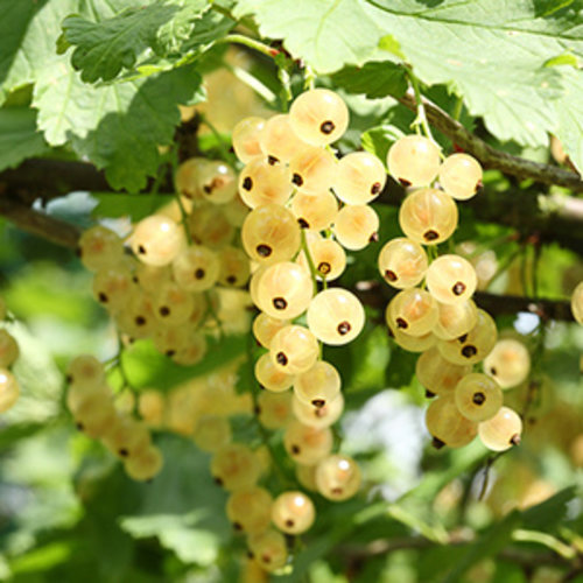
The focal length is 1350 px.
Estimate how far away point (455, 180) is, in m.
0.204
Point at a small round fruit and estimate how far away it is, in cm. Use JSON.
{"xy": [271, 234], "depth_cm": 20.1}
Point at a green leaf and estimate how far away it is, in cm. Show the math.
Location: (113, 119)
Edge pixels: (33, 104), (176, 125)
Size in pixels = sqrt((176 - 33)^2 + (125 - 104)^2) = 145 px
Actual size: about 2.7 cm
Depth = focal length * actual size / size in pixels = 1350 * 2.7 / 145 = 25.1 cm
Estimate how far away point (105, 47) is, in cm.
20.6
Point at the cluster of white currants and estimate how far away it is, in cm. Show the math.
Location: (448, 303)
Edge pixels: (411, 135), (490, 448)
Size in pixels = sqrt((490 - 411)^2 + (448 - 135)^2) = 323 px
Actual size: about 5.0 cm
Depth = focal length * actual size / size in pixels = 1350 * 5.0 / 323 = 20.9 cm
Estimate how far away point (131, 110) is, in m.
0.248
